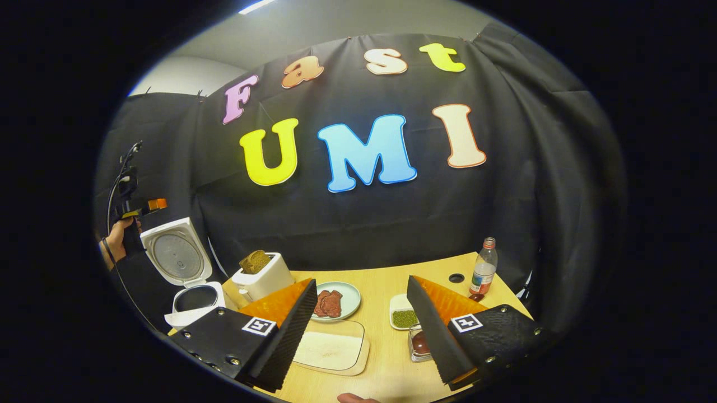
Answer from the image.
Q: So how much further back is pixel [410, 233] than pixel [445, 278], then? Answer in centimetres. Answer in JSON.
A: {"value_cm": 17.9}
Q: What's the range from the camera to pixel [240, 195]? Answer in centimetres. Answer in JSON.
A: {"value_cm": 71.1}
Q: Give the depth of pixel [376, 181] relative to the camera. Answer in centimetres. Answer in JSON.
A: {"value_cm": 66.2}
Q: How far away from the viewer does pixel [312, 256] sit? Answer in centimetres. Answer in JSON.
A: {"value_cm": 73.7}
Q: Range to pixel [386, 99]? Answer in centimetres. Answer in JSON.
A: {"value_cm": 60.6}
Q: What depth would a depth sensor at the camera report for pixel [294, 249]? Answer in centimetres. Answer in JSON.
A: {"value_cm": 73.9}
